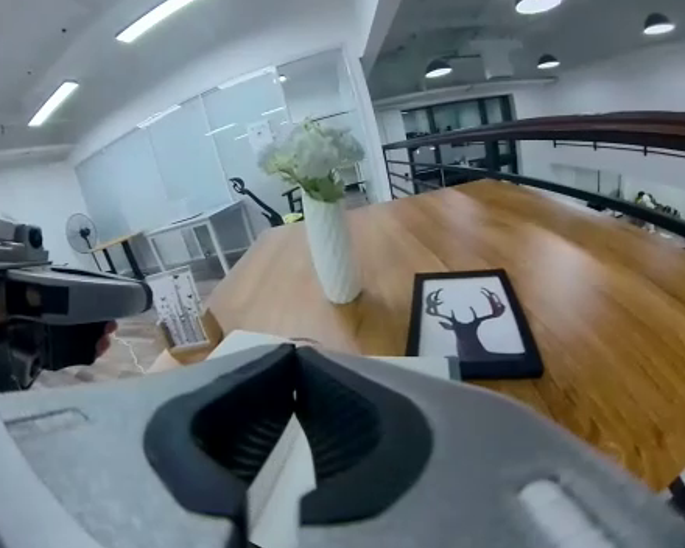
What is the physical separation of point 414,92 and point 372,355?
609.5cm

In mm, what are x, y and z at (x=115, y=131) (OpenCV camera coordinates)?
(-3848, -2354, 2369)

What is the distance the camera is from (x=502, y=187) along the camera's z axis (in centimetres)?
78.3

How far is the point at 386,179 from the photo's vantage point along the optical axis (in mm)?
3087

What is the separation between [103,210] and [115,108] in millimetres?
2022

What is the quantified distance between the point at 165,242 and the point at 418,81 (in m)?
6.260

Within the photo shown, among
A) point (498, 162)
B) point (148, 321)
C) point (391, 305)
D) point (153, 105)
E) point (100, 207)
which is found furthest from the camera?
point (100, 207)

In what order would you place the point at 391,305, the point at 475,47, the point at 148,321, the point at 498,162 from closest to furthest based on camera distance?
the point at 391,305
the point at 498,162
the point at 148,321
the point at 475,47

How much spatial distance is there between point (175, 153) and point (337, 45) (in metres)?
2.898

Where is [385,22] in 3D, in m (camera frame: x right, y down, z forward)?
(0.577, -2.387, 1.545)

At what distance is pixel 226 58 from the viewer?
84.08 inches

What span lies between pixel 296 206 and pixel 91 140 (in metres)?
4.341

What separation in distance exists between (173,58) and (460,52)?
5556 mm

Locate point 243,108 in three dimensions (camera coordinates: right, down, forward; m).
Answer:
(-1.306, -2.295, 2.540)

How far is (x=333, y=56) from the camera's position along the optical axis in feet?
8.006

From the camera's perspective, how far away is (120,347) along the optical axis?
1.548 metres

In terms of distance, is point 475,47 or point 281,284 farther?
point 475,47

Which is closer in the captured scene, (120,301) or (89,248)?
(120,301)

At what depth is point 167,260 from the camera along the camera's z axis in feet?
11.136

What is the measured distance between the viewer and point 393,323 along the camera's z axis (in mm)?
359

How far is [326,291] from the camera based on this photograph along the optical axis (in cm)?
42.6

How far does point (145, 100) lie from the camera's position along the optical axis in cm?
222.0
